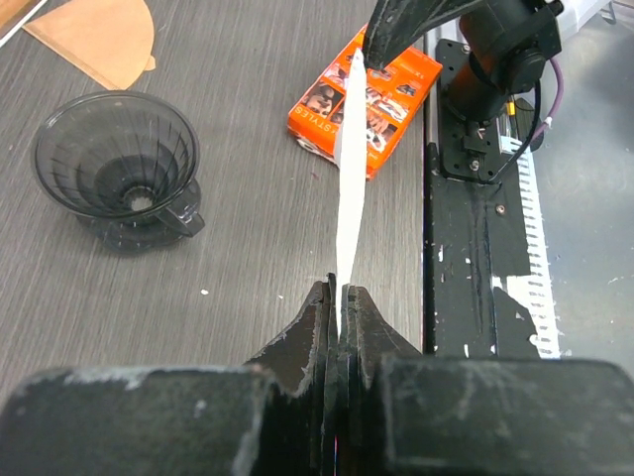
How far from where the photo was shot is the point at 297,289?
14.64 inches

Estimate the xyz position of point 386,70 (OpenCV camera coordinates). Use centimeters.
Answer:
(7.6, -18.1, 45.9)

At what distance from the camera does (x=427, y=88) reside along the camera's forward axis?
46.2cm

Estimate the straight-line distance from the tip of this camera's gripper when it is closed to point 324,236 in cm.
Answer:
24.8

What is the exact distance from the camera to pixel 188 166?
31.4cm

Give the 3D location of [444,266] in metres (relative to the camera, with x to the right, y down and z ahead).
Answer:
(0.123, 0.027, 0.404)

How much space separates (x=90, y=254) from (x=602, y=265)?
49.4 cm

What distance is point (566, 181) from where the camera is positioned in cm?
47.3

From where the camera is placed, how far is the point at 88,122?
1.060 feet

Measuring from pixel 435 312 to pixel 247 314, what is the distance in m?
0.167

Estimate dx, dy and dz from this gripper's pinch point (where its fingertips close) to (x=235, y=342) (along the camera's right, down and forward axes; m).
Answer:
(-0.072, 0.064, 0.197)

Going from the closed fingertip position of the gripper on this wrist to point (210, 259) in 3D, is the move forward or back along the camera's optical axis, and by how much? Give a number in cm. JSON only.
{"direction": "forward", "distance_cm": 22.0}

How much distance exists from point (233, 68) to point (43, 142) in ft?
0.702

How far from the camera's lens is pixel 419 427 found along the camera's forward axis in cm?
3.0

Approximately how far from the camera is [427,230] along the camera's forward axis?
1.393 feet

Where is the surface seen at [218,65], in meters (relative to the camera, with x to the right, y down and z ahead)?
(-0.102, -0.179, 0.452)

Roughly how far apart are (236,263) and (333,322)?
276mm

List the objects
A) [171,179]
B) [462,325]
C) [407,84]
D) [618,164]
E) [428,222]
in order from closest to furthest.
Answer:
[171,179] → [462,325] → [428,222] → [407,84] → [618,164]

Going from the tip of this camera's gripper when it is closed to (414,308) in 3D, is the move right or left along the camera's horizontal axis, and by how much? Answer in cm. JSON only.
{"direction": "right", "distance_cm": 8.1}

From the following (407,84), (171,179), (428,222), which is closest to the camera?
(171,179)

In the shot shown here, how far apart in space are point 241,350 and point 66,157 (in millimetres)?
190

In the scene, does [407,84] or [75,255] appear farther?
[407,84]

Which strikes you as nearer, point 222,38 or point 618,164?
point 222,38

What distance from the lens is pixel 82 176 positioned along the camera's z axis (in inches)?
12.89

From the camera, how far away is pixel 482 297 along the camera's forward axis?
0.397 m

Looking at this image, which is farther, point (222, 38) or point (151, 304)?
point (222, 38)

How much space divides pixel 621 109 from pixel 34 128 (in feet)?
2.216
